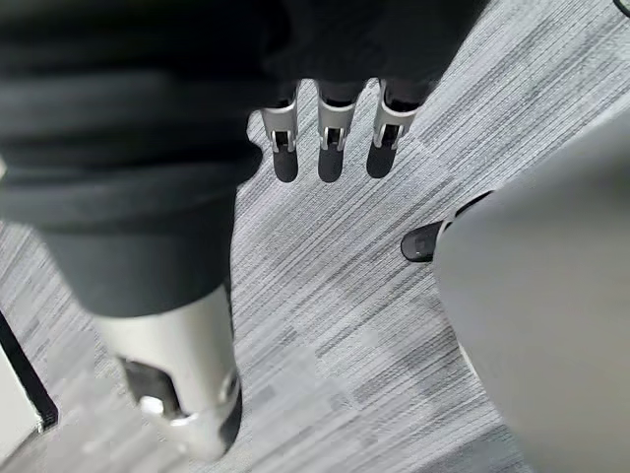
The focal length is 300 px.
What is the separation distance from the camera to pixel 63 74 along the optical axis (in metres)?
0.046

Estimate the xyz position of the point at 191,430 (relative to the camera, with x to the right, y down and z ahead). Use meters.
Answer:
(-0.037, 0.058, 0.095)

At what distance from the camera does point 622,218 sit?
13.2cm

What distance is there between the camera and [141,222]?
0.199 feet

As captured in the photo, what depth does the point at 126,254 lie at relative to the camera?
6.4 cm

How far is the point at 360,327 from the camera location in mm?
722

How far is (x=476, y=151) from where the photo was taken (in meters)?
0.593

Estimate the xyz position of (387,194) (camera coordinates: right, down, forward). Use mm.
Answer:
(175, -117, 648)

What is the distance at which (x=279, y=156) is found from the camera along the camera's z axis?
0.167m

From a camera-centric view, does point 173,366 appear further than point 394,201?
No

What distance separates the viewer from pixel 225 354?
0.093 m

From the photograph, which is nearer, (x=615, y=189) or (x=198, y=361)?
(x=198, y=361)

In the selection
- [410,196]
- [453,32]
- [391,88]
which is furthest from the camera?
[410,196]

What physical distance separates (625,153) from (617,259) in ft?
0.173

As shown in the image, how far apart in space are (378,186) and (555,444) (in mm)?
554

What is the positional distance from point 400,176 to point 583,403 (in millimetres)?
549

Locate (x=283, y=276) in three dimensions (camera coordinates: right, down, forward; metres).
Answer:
(-0.060, 0.073, 0.768)

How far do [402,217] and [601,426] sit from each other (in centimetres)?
53.8

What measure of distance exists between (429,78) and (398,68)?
0.054 feet

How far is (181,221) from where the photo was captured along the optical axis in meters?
0.065

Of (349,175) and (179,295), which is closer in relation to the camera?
(179,295)

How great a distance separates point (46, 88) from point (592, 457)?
23.8 cm

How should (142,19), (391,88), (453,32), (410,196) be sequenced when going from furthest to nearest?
(410,196) → (391,88) → (453,32) → (142,19)
